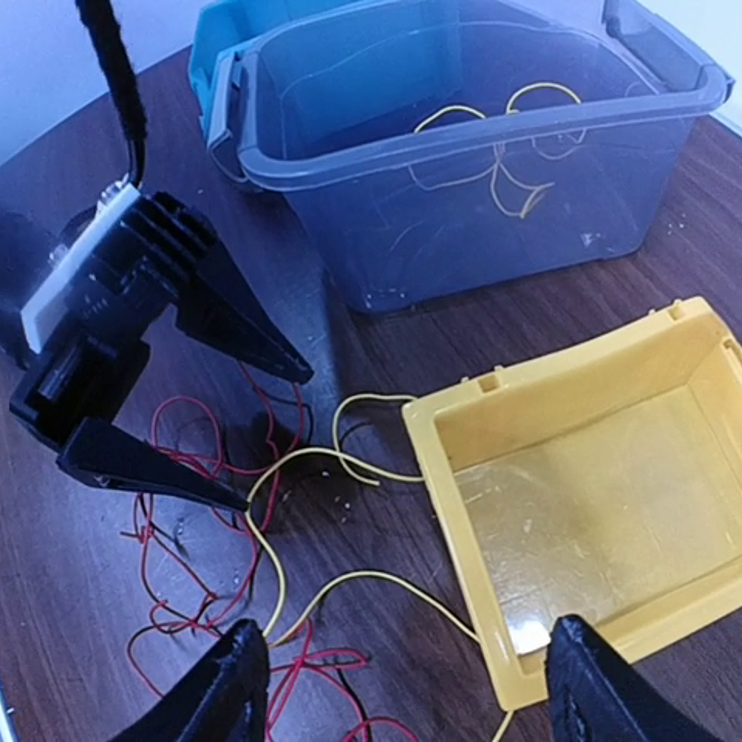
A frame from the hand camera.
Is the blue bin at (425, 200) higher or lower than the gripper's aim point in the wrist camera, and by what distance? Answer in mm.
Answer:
64 up
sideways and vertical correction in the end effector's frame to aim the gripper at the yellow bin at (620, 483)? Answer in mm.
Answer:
109 right, 64 down
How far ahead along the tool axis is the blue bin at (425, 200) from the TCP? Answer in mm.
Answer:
181
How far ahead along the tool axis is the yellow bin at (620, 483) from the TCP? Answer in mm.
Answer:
138
